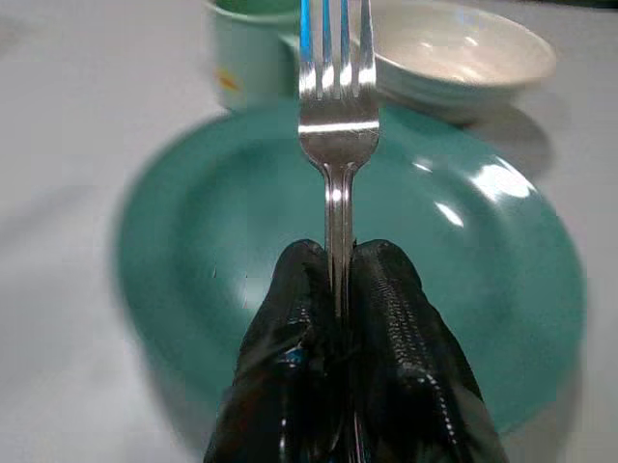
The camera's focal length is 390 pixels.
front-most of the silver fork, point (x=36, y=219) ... the silver fork
